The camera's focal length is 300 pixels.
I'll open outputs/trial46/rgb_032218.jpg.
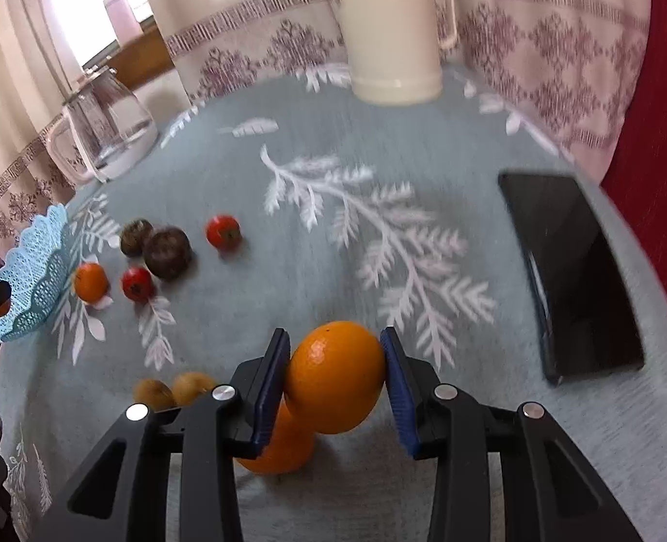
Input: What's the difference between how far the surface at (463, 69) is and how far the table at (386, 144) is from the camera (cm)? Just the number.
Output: 10.2
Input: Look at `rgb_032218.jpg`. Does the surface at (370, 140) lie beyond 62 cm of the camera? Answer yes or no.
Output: no
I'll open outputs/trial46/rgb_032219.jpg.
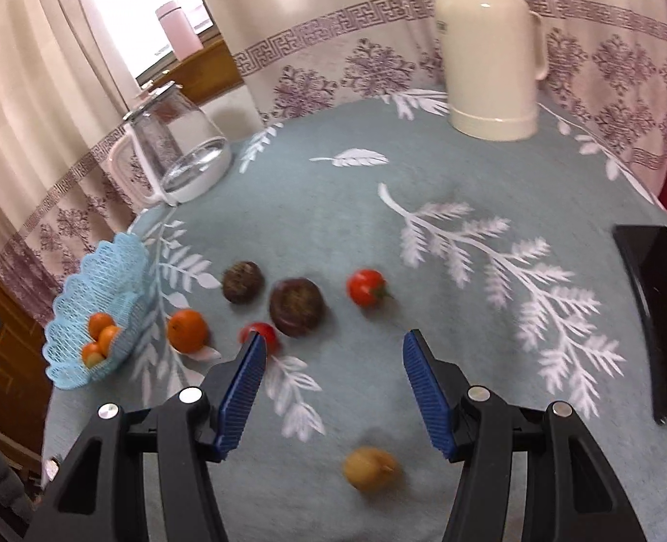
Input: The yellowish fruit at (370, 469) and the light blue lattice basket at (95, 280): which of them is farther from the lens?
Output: light blue lattice basket
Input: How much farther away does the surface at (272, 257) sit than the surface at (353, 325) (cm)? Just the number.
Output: 7.3
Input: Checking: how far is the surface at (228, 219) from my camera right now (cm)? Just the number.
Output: 36.0
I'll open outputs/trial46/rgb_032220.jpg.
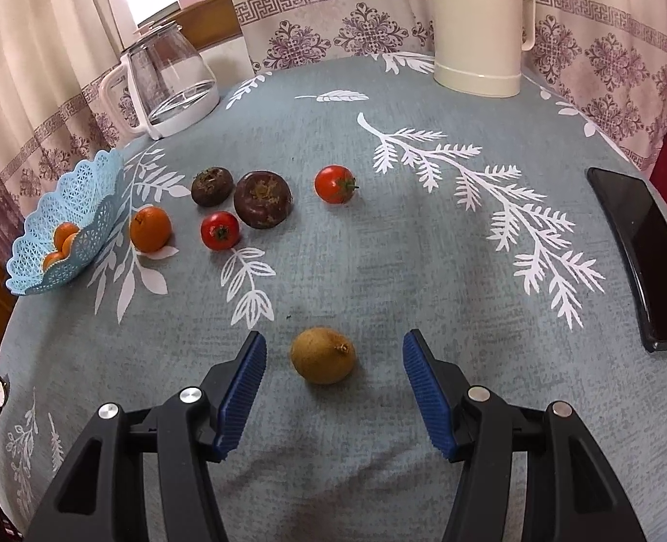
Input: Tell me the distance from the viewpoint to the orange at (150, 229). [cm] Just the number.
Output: 21.1
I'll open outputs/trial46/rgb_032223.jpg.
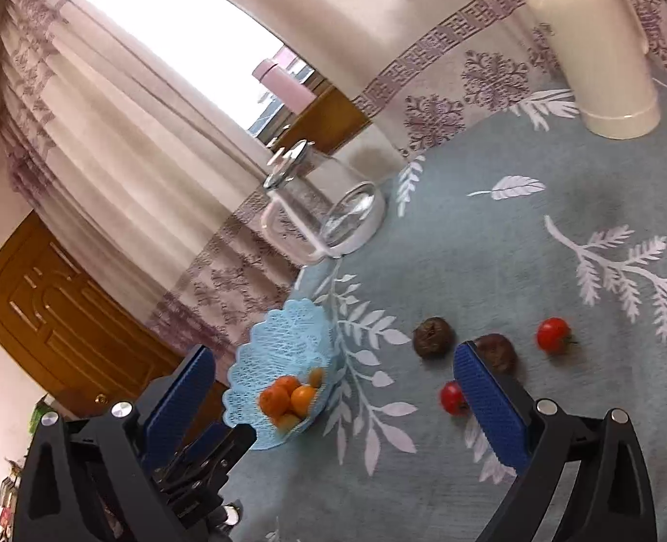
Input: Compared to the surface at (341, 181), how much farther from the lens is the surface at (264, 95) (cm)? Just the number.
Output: 24.0
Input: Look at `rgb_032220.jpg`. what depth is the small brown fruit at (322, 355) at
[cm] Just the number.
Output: 12.5
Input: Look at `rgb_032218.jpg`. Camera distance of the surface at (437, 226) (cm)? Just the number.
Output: 19.4
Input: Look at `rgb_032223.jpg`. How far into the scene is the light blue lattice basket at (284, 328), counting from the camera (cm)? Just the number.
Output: 45.0
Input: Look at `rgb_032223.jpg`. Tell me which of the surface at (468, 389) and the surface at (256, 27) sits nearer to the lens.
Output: surface at (468, 389)
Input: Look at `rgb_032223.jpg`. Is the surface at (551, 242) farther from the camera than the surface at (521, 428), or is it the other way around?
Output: surface at (551, 242)
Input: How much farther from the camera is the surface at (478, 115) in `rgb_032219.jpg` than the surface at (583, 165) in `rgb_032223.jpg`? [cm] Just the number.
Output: 6.6
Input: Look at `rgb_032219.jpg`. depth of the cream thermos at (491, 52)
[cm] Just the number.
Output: 22.1
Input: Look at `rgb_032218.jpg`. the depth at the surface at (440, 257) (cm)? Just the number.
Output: 17.8
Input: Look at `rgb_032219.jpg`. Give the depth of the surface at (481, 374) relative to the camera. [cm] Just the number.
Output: 15.8
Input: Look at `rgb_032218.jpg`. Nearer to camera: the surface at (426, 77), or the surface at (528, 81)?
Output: surface at (426, 77)
